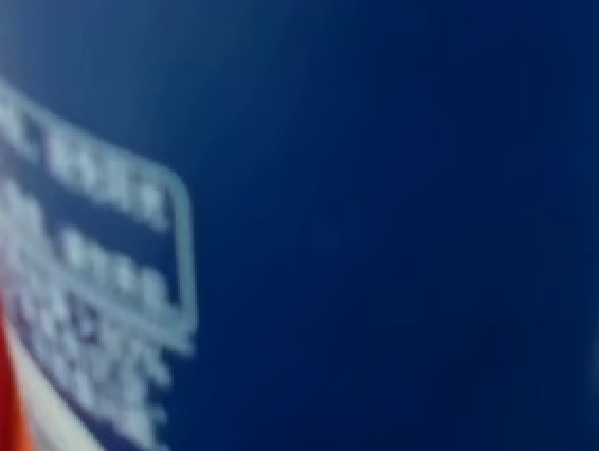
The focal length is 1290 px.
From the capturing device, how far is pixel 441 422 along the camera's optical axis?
6.0 centimetres

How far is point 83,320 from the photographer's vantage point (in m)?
0.06

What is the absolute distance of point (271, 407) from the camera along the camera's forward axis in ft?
0.20

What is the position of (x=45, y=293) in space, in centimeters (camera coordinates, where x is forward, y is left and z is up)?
(6.6, 1.3, -0.3)

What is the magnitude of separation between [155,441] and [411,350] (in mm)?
15

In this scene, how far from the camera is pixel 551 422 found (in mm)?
60

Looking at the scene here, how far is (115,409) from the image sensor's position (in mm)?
66

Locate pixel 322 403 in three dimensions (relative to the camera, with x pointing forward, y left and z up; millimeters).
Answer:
(60, -1, -8)

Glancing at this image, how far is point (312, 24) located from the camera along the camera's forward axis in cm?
5.2

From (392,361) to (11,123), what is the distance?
2.1 centimetres

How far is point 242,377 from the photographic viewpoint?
0.06m

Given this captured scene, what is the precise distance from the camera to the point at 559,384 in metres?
0.06

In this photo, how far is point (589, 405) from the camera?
60 millimetres

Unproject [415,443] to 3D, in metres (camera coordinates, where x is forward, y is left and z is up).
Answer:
(0.060, -0.005, -0.010)

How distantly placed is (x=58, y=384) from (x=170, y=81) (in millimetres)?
21
